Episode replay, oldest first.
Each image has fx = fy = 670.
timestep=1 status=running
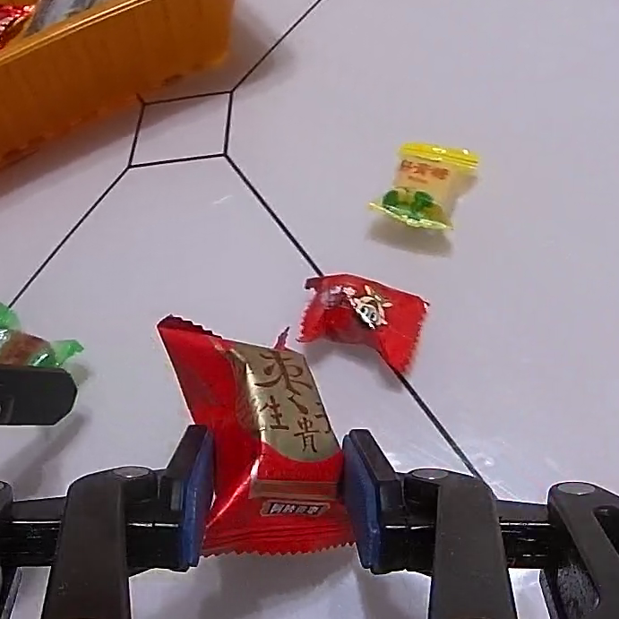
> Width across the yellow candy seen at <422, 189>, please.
~1.0 inches
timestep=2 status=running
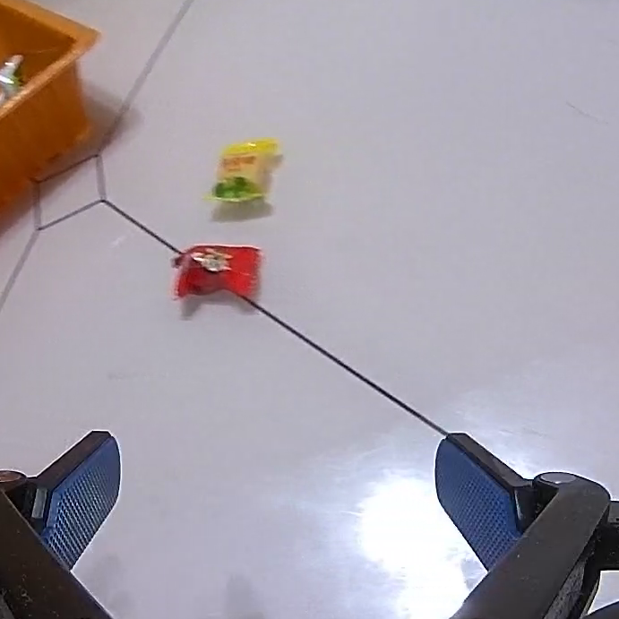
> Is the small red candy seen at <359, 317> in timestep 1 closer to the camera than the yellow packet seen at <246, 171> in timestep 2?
yes
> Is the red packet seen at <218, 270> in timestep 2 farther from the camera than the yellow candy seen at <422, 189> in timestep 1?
yes
